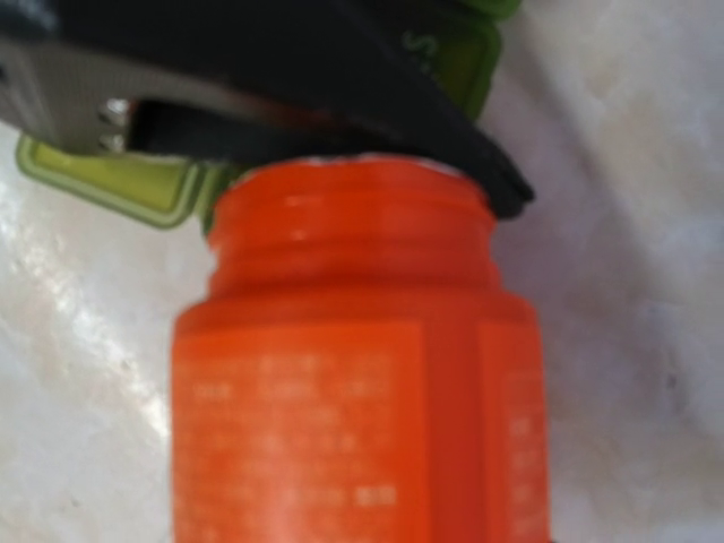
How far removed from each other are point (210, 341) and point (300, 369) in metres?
0.01

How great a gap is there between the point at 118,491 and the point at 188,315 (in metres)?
0.09

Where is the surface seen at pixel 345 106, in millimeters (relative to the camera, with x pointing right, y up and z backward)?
(-1, 18, -61)

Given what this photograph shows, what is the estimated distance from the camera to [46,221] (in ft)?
0.42

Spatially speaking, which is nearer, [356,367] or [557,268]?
[356,367]

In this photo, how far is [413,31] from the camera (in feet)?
0.32

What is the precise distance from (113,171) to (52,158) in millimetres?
14

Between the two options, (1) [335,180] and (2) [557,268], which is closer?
(1) [335,180]

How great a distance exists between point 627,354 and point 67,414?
0.452 ft

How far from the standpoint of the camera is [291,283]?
62 mm

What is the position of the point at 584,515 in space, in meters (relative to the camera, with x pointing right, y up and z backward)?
(0.058, -0.062, -0.135)

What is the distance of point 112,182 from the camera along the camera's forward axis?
0.347ft

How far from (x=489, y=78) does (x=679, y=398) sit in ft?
0.31

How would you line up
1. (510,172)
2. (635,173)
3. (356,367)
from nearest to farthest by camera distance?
1. (356,367)
2. (510,172)
3. (635,173)

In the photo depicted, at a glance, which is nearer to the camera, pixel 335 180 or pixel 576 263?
pixel 335 180

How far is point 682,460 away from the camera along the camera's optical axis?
134mm

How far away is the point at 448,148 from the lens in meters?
0.07

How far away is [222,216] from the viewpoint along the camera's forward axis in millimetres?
74

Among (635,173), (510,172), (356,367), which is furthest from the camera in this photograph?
(635,173)

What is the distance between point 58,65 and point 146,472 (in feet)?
0.38

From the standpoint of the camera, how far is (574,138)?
0.406 ft

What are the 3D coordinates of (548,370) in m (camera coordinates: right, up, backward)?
(0.045, -0.023, -0.130)

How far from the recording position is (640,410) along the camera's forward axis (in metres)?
0.13
